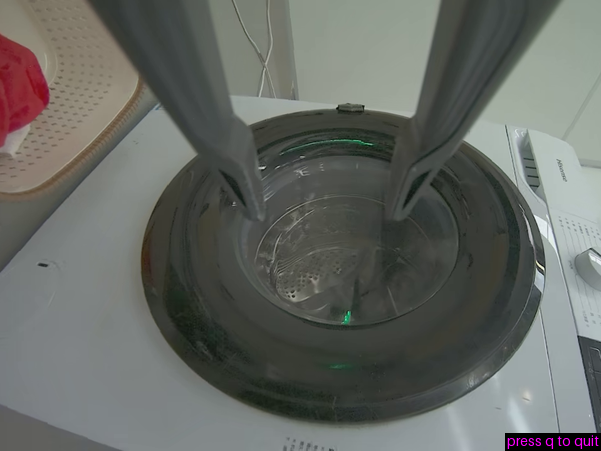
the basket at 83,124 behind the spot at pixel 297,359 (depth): 16.1 centimeters
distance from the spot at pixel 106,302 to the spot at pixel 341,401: 31.5 centimeters
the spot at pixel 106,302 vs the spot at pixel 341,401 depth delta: 14.1 centimeters
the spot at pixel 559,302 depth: 36.1 centimeters
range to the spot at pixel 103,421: 32.3 centimeters
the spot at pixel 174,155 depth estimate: 55.9 centimeters
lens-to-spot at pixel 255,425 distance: 30.1 centimeters
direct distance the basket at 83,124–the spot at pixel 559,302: 68.0 centimeters
